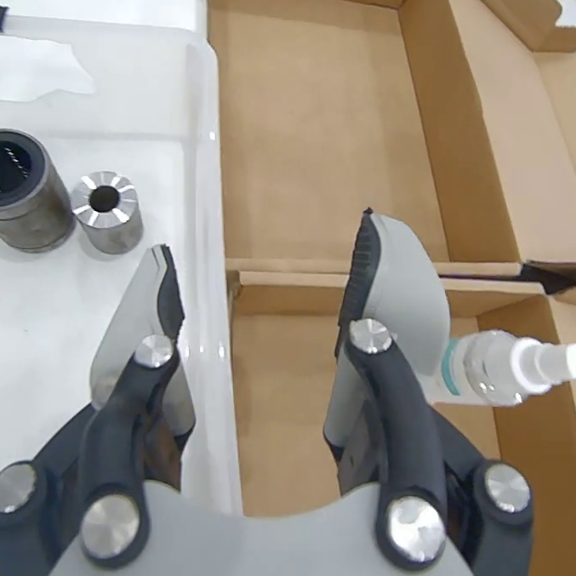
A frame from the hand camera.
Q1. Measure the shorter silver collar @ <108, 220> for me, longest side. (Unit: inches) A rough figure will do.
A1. Approx. 2 inches.

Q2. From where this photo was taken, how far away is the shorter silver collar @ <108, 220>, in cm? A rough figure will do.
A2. Approx. 25 centimeters.

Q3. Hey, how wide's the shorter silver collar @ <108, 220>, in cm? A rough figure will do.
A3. Approx. 4 centimeters.

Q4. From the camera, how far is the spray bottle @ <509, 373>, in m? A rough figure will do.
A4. Approx. 0.20 meters.

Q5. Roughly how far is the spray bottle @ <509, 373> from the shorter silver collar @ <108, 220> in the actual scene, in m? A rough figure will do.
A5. Approx. 0.24 meters.

